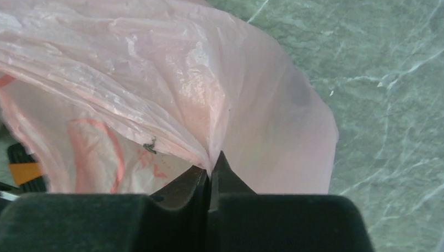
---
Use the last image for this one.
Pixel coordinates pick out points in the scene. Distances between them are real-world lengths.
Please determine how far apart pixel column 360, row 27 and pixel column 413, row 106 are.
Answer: 14.3 centimeters
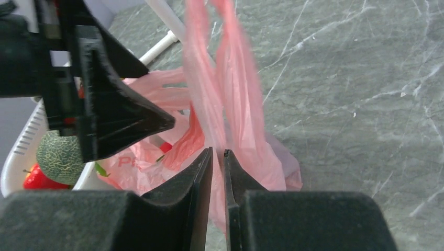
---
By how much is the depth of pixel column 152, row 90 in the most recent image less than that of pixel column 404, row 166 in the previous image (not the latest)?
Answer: 9.3 centimeters
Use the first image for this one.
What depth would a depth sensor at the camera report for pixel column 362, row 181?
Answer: 35.9 centimeters
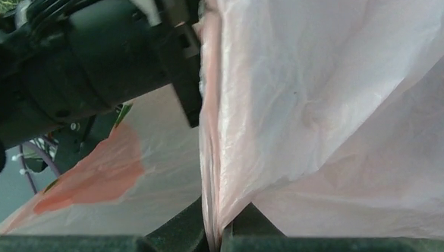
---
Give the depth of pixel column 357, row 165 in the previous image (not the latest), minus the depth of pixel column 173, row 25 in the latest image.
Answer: 20.2 centimeters
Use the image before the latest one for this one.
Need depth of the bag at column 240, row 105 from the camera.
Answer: 15.9 centimeters
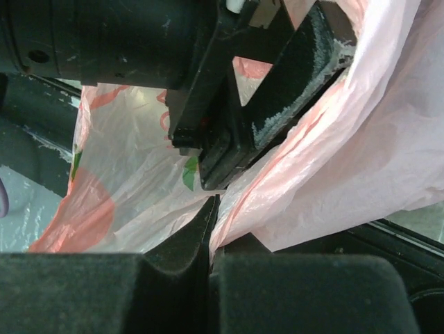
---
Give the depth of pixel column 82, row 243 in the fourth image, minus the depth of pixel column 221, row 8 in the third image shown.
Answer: 10.7 centimeters
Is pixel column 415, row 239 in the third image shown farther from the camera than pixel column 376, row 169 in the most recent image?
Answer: yep
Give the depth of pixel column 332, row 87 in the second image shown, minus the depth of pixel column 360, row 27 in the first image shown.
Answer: 6.3 centimeters
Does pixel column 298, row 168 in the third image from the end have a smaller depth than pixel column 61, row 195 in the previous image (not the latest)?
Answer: nope
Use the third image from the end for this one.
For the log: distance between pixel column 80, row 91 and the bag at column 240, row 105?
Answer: 11.4 centimeters
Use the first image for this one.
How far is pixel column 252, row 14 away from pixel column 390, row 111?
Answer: 24.6 centimeters
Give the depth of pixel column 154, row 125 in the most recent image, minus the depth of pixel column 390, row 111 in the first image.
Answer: -11.2 centimeters
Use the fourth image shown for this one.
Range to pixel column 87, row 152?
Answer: 20.7 centimeters
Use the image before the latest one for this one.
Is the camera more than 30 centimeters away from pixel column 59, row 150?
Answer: yep
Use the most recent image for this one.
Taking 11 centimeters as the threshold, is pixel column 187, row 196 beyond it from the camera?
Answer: yep
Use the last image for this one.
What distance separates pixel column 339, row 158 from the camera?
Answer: 22.1 centimeters
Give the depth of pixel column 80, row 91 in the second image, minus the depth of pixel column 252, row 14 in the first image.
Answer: -16.5 centimeters
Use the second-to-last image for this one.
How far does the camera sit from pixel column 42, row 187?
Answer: 50.7 centimeters
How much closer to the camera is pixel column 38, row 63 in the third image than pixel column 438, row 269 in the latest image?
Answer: 8.3 centimeters
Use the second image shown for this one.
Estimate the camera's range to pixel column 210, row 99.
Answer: 15.2 centimeters
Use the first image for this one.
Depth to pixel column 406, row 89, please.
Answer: 34.8 centimeters
